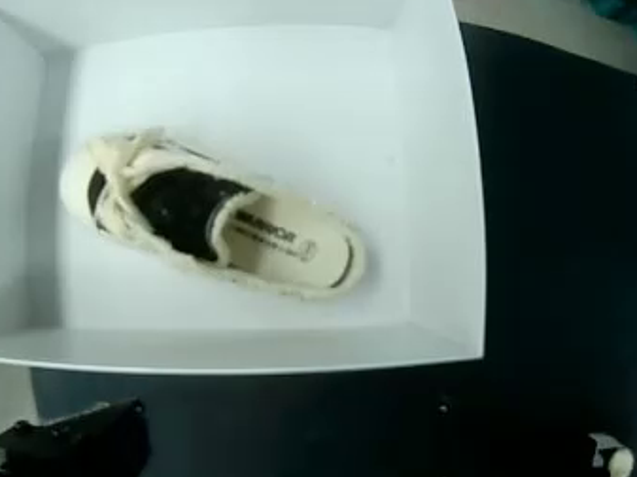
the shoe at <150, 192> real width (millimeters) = 76
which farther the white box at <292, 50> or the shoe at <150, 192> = white box
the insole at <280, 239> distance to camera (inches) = 12.3
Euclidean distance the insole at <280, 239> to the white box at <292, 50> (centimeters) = 18.6
